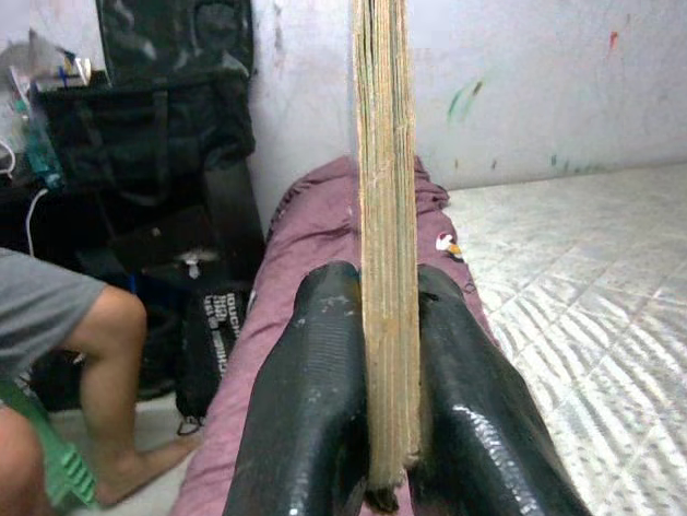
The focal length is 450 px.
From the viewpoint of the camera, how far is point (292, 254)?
3.374 ft

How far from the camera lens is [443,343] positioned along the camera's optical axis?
0.062 m

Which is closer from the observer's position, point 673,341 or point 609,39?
point 673,341

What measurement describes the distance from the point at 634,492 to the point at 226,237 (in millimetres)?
966

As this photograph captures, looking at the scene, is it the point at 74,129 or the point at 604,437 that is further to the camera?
the point at 74,129

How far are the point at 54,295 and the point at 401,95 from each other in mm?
899

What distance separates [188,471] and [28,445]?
212 millimetres

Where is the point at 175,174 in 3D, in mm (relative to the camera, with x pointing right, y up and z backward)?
(-377, 187, -994)

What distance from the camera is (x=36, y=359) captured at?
2.590ft

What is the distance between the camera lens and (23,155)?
114.8 cm

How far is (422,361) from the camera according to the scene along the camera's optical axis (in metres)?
0.064

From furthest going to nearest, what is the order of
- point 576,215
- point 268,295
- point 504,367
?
point 576,215 > point 268,295 > point 504,367

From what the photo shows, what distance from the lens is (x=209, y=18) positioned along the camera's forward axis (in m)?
1.199

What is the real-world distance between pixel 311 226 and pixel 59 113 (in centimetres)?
60.8

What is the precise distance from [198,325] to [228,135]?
48.9cm

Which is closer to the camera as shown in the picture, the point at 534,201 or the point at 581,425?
the point at 581,425

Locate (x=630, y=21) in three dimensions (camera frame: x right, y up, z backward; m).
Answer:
(0.779, 0.642, -1.191)

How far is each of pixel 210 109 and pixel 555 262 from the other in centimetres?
79.5

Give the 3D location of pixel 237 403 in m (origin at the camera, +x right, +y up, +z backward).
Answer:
(-0.154, -0.211, -0.643)

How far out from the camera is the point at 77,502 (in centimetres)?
93.9

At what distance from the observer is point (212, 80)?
957 millimetres

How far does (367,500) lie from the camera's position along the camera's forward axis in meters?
0.065

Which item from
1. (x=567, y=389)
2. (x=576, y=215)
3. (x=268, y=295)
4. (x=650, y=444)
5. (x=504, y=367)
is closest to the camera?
(x=504, y=367)
